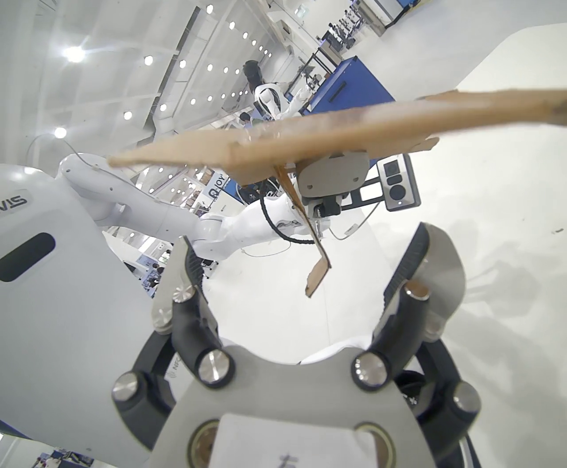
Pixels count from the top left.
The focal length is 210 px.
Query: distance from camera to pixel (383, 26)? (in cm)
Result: I'd say 477.3 cm.
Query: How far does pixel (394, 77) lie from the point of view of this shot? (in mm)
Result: Looks like 2985 mm.
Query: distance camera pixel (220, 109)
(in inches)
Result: It's about 253.0 in away.
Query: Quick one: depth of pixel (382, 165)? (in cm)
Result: Estimated at 25.3 cm.
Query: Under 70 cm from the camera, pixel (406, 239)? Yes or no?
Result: Yes
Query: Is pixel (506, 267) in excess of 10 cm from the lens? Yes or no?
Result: Yes
